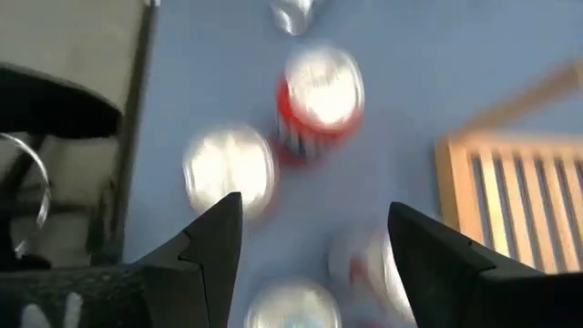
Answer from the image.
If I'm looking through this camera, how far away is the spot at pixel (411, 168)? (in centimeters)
The camera is 32.8 centimeters from the spot at pixel (411, 168).
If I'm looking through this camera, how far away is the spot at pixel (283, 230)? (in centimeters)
The camera is 29.2 centimeters from the spot at pixel (283, 230).
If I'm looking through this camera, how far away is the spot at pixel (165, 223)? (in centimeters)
The camera is 27.8 centimeters from the spot at pixel (165, 223).
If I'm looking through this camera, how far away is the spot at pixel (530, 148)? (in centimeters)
The camera is 34.1 centimeters from the spot at pixel (530, 148).
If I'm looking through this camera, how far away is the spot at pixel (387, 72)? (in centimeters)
The camera is 35.5 centimeters from the spot at pixel (387, 72).
